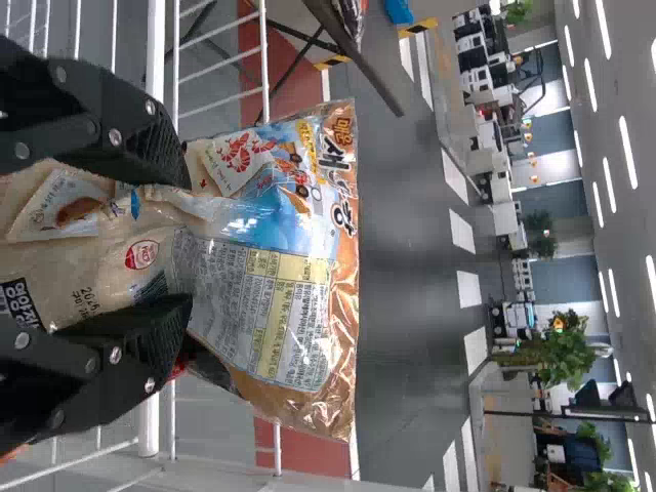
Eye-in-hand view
| snack bag (x, y) | (278, 247) |
| point (437, 116) distance from lens | 548 cm |
| camera depth of point (69, 172) | 16 cm |
